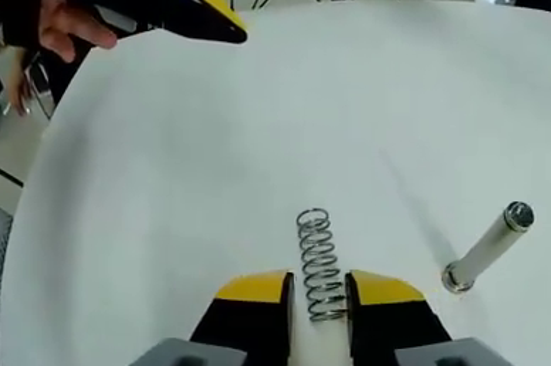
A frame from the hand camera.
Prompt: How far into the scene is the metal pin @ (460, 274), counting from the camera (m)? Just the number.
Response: 0.115

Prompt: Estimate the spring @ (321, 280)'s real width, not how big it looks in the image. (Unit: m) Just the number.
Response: 0.016

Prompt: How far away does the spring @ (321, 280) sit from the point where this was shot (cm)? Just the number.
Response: 12.5

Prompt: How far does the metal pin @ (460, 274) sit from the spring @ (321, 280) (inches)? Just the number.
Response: 2.5

